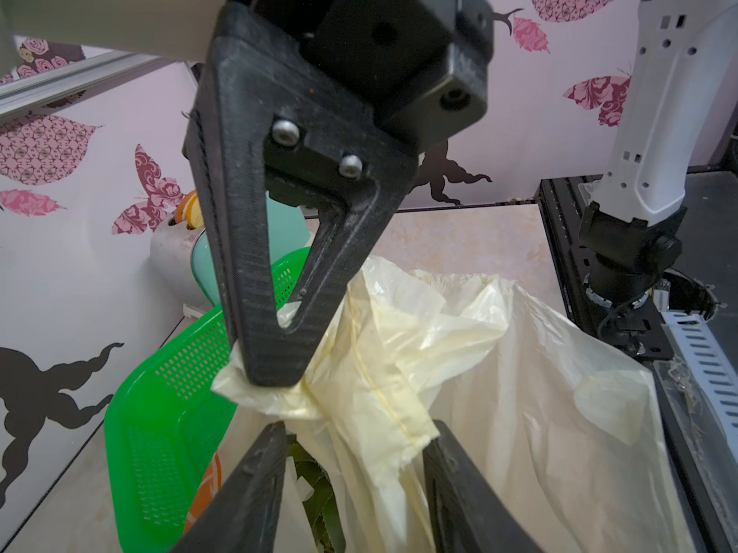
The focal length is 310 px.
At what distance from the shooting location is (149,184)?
1.999ft

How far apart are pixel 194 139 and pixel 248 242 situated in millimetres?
37

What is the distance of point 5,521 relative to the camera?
41.5 cm

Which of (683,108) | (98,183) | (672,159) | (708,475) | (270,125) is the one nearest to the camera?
(270,125)

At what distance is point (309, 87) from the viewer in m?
0.08

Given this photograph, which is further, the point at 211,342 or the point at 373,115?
the point at 211,342

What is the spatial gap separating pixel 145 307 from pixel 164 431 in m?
0.28

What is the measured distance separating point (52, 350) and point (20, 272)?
12.2cm

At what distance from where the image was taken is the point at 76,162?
487mm

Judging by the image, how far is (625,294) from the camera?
41.2 cm

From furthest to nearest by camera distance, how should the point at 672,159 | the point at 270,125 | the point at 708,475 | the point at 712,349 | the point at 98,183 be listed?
the point at 98,183
the point at 712,349
the point at 708,475
the point at 672,159
the point at 270,125

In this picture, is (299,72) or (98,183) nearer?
(299,72)

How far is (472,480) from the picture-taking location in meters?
0.07

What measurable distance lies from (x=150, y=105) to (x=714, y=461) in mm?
968

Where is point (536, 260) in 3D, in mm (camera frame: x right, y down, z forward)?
(286, -27, 553)

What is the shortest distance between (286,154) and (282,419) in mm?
70

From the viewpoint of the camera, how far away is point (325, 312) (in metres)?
0.09

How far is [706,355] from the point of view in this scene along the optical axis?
38.8cm

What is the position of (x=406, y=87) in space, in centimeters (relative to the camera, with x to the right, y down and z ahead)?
(1.0, -5.0, 8.6)

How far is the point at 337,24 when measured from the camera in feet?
0.23

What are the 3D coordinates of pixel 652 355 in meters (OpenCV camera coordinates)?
(0.334, 0.087, 0.393)

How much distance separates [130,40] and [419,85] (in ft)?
0.27
